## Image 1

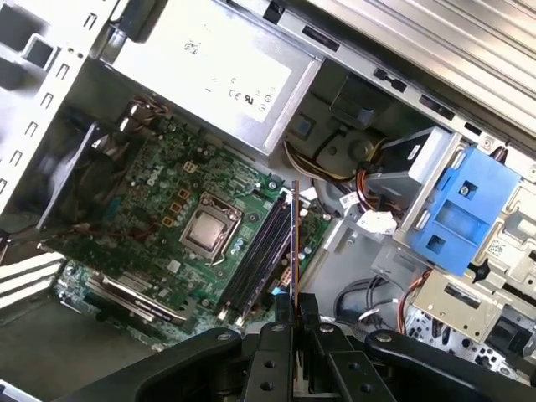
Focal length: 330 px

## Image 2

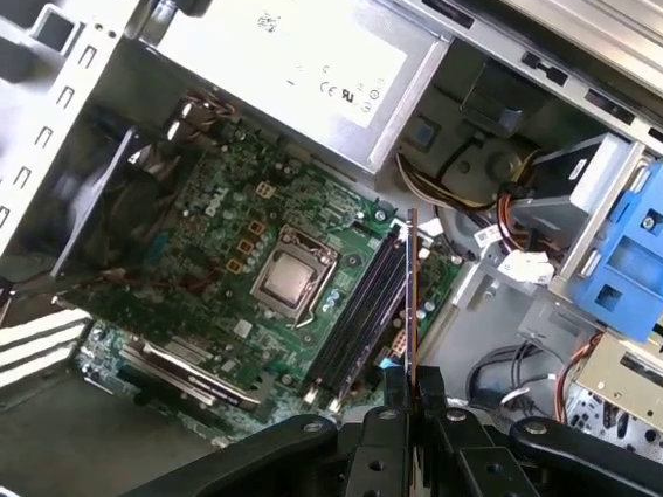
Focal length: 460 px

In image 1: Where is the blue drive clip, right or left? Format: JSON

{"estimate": "right"}

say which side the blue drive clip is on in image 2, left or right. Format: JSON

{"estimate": "right"}

